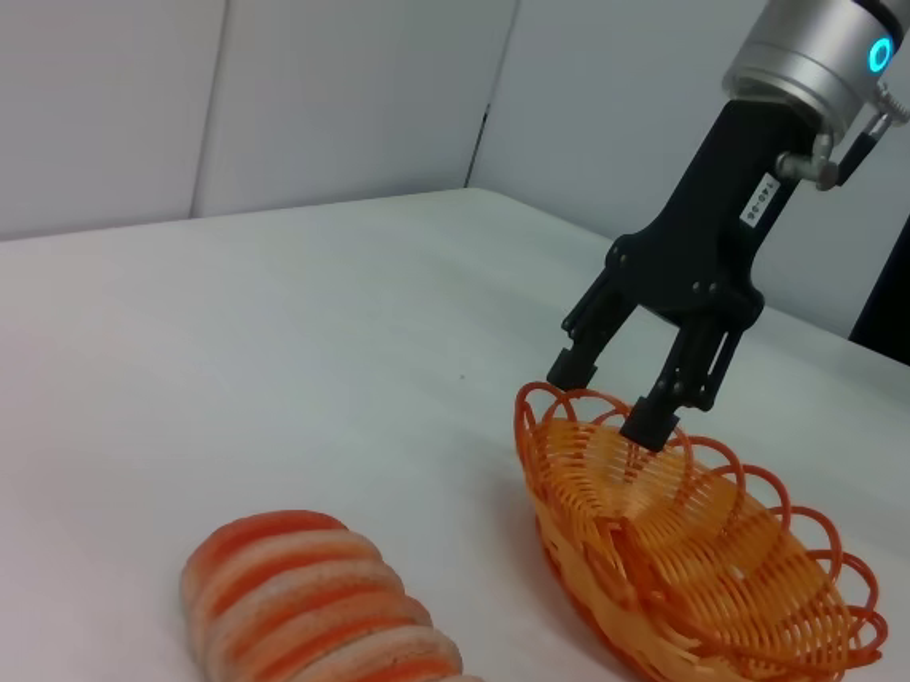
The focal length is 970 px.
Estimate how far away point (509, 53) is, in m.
0.888
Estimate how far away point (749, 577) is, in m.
0.386
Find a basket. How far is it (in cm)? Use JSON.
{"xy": [689, 574], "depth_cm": 38.7}
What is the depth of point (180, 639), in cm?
28.2
